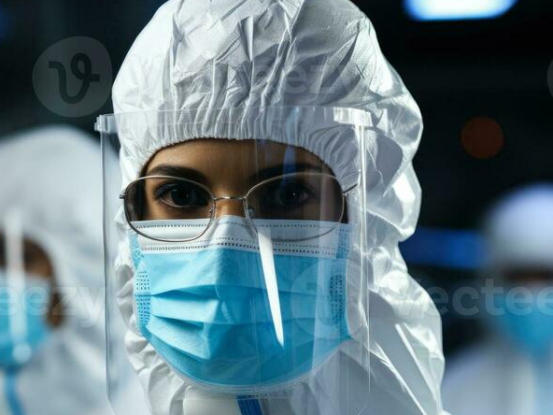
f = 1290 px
What's the camera depth reading for the white protective hood located at x=277, y=73?

791mm.

distance from the eyeglasses located at x=254, y=202 to pixel x=282, y=27?

116mm.

How far back from the lens is the eyeglasses?

766mm.

From the viewpoint of this shot, is the transparent face shield located at x=237, y=264 under 300mm away? True or false?

False.

Say the depth of pixel x=282, y=27.

798mm.

Along the viewing direction, how far away is pixel x=224, y=361?

769mm.

